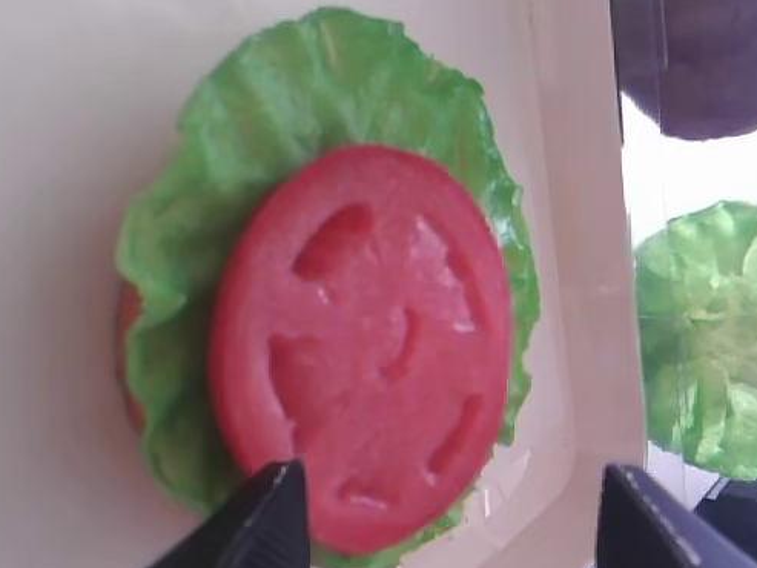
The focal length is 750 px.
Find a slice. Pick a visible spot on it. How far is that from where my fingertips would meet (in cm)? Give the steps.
Where the fingertips would meet: pixel (456, 494), depth ≈ 12.1 cm
Slice: pixel (361, 335), depth ≈ 14.7 cm
Forward = object depth - fingertip depth = 14.7 - 12.1 = 2.6 cm
Right of the fingertips ≈ -1.8 cm
Down from the fingertips ≈ -2.5 cm
Straight-line distance = √(forward² + right² + down²) = √(2.6² + (-1.8)² + (-2.5)²) = 4.0 cm
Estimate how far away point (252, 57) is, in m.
0.136
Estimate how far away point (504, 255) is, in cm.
19.8
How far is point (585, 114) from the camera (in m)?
0.242
